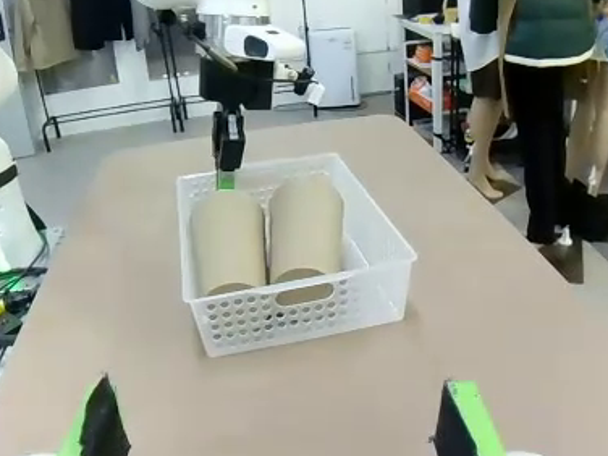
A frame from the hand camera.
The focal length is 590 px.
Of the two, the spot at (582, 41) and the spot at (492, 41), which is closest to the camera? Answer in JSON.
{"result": "spot at (582, 41)"}

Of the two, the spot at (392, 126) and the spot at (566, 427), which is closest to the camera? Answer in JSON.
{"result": "spot at (566, 427)"}

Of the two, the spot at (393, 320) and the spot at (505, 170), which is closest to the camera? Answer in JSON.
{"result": "spot at (393, 320)"}

